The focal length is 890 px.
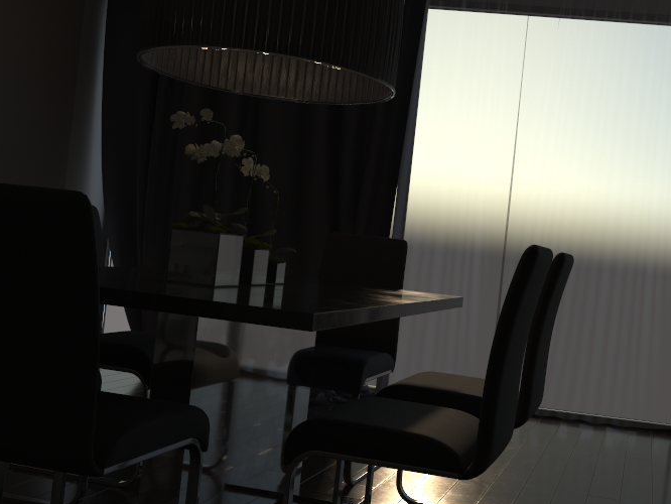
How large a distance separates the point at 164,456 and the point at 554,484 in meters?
1.88

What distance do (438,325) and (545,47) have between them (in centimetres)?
182

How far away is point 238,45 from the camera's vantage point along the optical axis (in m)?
2.47

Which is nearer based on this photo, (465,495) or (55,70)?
(465,495)

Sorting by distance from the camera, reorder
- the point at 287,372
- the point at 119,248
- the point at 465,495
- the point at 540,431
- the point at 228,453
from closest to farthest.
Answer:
the point at 228,453 → the point at 287,372 → the point at 465,495 → the point at 540,431 → the point at 119,248

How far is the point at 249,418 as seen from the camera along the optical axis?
2808 millimetres

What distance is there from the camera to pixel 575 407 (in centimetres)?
520

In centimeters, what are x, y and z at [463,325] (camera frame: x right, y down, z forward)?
(78, 45, 535)

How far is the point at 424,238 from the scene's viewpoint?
5.48m

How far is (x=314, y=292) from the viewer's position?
2724 millimetres

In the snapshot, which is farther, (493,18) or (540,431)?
(493,18)

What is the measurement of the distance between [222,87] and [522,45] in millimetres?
2702

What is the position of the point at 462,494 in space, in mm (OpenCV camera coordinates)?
(494, 940, 3408)

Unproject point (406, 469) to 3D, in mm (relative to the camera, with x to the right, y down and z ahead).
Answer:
(170, 518, 2111)

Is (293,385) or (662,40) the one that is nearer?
(293,385)

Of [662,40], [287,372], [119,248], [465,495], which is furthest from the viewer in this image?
[119,248]

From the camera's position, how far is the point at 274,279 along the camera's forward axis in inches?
117

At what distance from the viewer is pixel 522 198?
531 cm

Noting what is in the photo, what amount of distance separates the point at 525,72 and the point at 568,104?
333mm

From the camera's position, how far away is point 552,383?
206 inches

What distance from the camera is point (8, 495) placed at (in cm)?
295

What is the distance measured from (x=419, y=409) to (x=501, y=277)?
3.02 meters

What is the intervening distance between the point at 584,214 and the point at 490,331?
914mm
